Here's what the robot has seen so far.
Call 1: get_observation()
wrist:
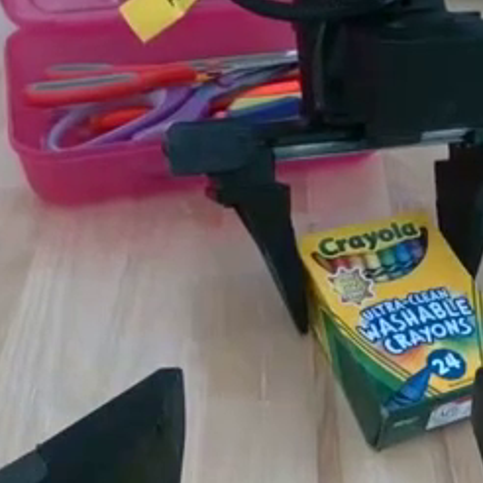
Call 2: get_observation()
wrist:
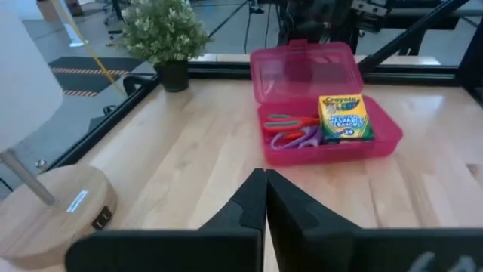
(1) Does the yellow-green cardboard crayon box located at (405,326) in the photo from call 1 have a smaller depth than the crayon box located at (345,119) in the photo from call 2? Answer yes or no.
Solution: yes
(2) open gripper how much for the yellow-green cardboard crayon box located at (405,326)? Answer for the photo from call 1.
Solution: approx. 0.074 metres
